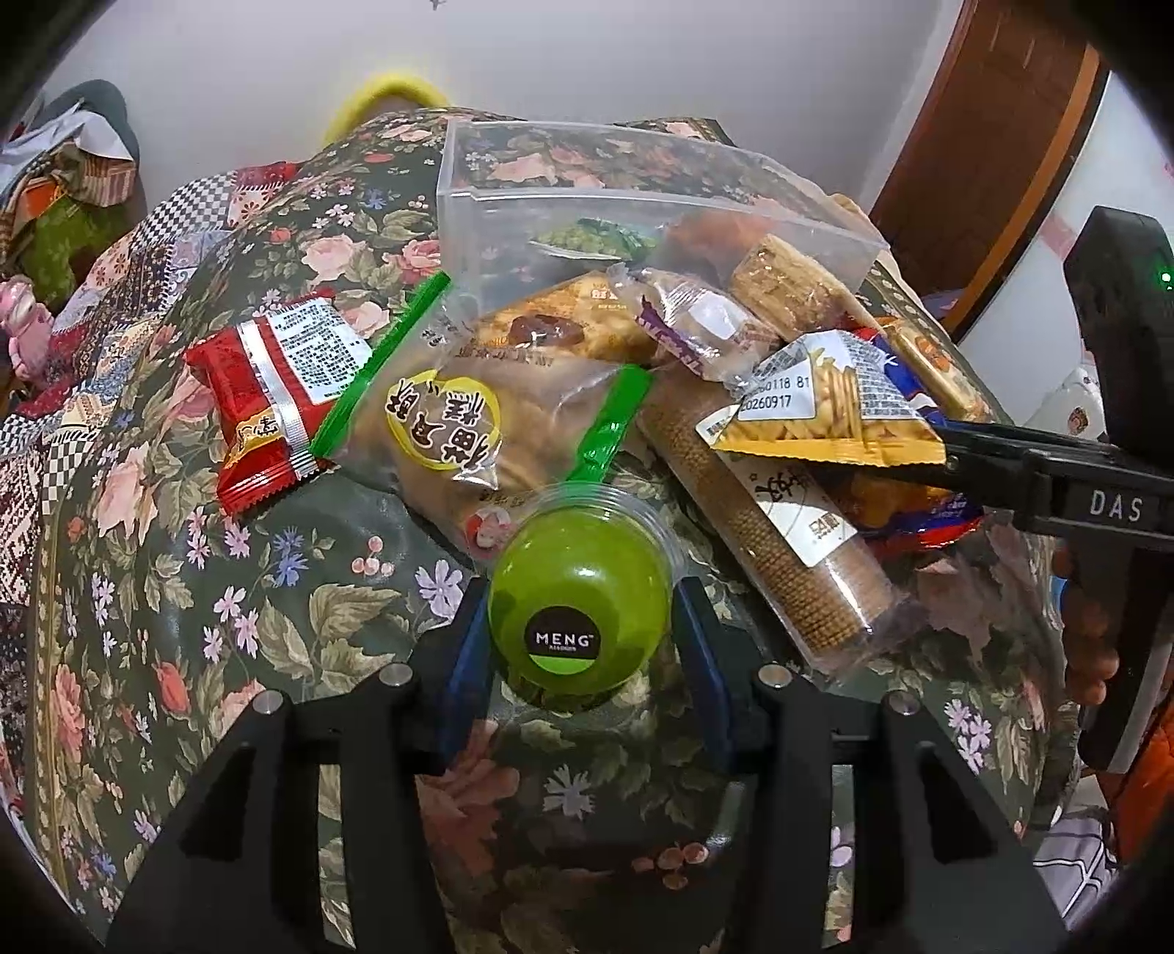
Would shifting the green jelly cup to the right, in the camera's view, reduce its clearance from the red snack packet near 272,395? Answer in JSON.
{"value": "no"}
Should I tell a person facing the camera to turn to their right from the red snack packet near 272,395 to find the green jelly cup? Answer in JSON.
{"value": "no"}
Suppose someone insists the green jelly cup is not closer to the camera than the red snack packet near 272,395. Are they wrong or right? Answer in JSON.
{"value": "wrong"}
